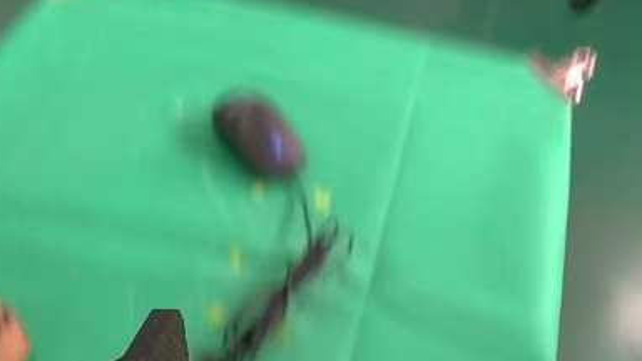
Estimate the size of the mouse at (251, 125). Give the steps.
Actual size: about 9.3 cm
Edges: (224, 98), (297, 171)
Size in the image = sqrt((297 - 224)^2 + (171 - 98)^2) = 103 px
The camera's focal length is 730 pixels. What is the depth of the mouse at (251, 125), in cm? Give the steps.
Distance from the camera = focal length * actual size / size in the image = 730 * 9.3 / 103 = 65.9 cm
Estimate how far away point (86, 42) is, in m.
0.719
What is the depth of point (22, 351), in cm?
50.8
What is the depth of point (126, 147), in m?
0.643
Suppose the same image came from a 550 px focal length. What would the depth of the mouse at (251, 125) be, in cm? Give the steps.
Distance from the camera = focal length * actual size / size in the image = 550 * 9.3 / 103 = 49.7 cm
